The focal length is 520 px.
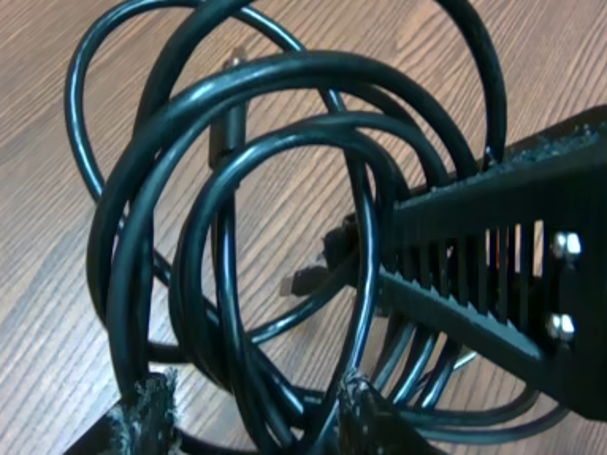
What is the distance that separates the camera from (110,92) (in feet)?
1.456

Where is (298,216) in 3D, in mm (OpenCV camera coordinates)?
(-5, -9, 429)

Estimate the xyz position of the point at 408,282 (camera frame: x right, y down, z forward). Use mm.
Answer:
(28, 15, 143)

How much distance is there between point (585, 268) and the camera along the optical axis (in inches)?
4.40

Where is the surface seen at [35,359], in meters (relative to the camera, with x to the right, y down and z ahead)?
(-0.188, 0.093, 0.348)

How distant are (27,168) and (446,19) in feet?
1.437

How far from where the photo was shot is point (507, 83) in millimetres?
529

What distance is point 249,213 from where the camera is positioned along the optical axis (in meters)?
0.422

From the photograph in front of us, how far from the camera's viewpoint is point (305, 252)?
41.7cm

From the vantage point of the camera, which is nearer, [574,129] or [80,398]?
[574,129]

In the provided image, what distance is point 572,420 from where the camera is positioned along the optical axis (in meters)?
0.404

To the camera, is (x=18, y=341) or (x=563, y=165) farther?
(x=18, y=341)

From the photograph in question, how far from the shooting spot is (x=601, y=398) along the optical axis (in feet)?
0.389

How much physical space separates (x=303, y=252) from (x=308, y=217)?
0.031m

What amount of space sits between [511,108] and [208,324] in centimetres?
48.1

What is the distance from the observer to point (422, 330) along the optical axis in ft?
0.505

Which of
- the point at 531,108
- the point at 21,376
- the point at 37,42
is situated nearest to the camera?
the point at 21,376

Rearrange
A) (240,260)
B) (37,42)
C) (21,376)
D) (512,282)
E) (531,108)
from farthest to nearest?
(531,108)
(37,42)
(240,260)
(21,376)
(512,282)

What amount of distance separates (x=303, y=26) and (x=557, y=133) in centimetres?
42.5

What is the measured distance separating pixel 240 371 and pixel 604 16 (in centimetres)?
65.1

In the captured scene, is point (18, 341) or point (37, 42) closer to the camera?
point (18, 341)

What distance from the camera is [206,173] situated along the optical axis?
0.430 m
